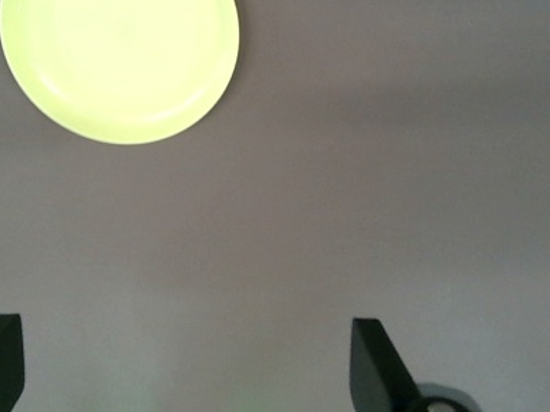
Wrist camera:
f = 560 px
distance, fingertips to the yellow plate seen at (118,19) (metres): 0.323
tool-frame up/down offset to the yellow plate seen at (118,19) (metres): 0.113 up
